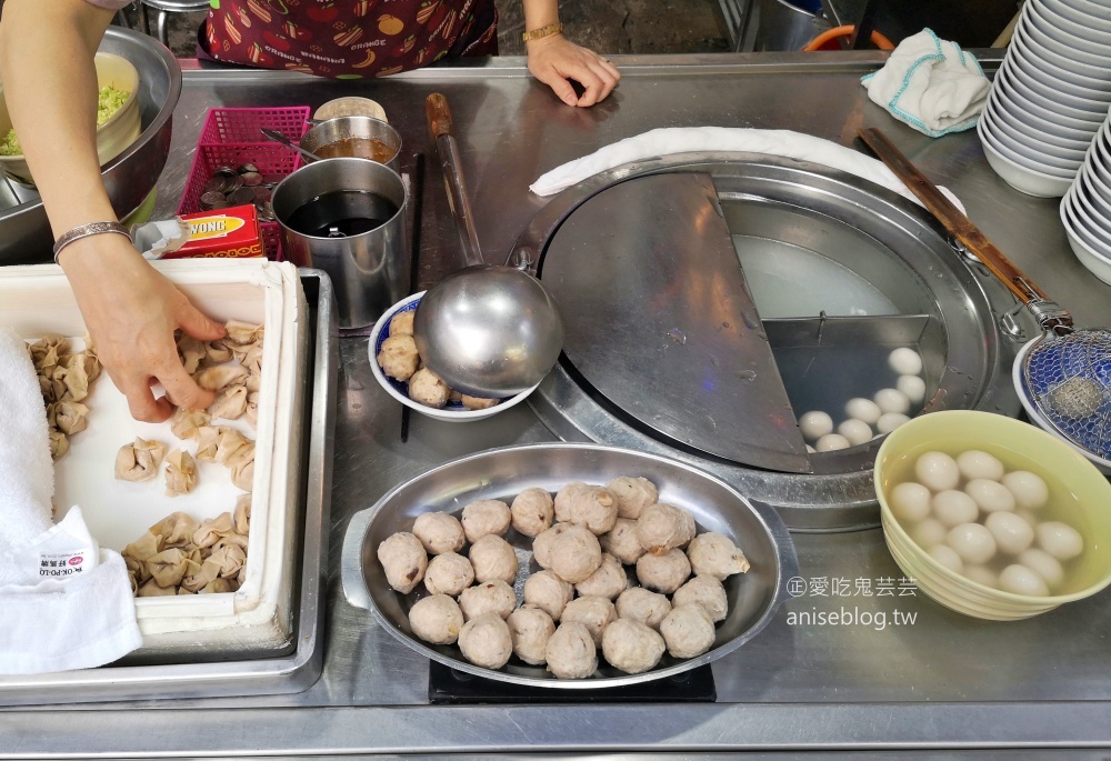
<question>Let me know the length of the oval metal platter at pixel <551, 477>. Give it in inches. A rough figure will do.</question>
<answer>14 inches</answer>
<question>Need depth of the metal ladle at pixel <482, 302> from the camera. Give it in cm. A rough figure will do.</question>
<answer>87 centimeters</answer>
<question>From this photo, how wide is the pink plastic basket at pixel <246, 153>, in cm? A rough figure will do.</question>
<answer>10 centimeters</answer>
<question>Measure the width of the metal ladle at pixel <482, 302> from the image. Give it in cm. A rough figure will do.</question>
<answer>12 centimeters</answer>
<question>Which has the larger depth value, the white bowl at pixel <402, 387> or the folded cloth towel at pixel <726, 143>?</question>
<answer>the folded cloth towel</answer>
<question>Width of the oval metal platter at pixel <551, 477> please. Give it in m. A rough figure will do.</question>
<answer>0.20 meters</answer>
